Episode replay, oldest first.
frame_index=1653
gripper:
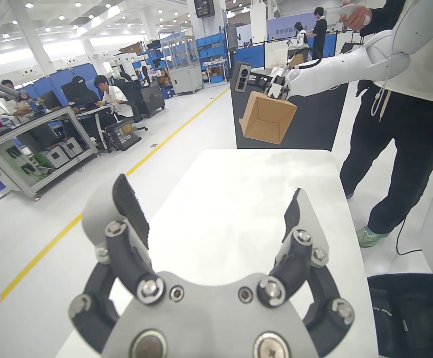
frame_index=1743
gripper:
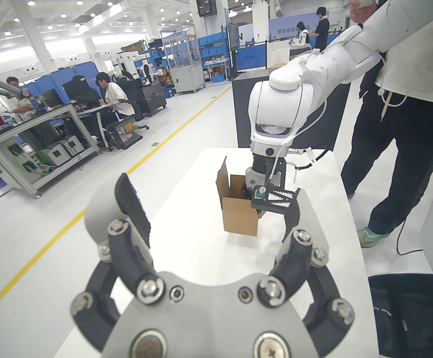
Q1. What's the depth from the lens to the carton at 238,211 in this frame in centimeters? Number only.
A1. 37.6

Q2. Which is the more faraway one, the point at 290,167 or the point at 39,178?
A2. point at 39,178

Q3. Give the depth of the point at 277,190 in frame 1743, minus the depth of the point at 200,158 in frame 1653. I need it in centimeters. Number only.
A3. -54.9

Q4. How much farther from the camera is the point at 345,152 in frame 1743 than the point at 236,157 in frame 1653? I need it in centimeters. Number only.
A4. 96.8

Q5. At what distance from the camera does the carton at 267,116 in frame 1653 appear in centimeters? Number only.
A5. 32.0

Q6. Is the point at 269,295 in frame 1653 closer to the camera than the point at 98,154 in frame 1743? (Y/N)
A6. Y

